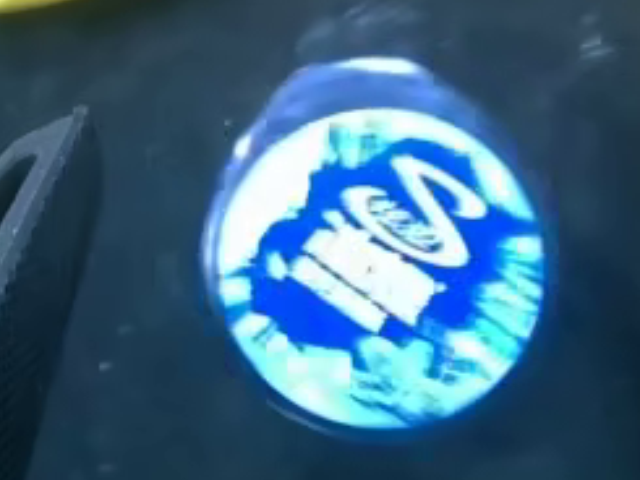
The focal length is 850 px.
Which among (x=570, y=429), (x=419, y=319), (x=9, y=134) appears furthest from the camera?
(x=9, y=134)

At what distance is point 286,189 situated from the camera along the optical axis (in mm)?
107

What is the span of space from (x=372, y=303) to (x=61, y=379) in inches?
4.64

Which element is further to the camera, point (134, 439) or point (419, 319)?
point (134, 439)

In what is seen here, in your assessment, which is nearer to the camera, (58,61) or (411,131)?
(411,131)

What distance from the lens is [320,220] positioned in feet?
0.350

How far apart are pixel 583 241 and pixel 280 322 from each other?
0.093 meters

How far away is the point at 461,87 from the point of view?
0.595 feet

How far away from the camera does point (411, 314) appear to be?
10.5 cm

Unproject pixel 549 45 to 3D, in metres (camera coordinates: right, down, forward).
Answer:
(0.049, -0.042, 0.177)

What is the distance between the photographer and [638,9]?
0.174 meters

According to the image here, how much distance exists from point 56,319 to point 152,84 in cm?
9.7

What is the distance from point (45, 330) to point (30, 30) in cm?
11.7

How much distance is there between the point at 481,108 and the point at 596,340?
0.055 meters

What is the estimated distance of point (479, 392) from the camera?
0.344 feet

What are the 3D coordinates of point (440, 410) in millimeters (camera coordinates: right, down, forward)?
(15, 21, 106)

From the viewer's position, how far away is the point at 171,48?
193 mm

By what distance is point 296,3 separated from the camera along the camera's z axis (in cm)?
18.7

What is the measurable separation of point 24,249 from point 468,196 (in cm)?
5.3

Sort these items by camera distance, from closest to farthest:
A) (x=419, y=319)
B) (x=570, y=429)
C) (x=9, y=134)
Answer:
(x=419, y=319) → (x=570, y=429) → (x=9, y=134)

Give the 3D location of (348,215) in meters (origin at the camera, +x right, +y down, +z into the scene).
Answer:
(0.004, -0.003, 0.106)

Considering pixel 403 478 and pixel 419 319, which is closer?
pixel 419 319

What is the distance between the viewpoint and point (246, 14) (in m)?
0.190
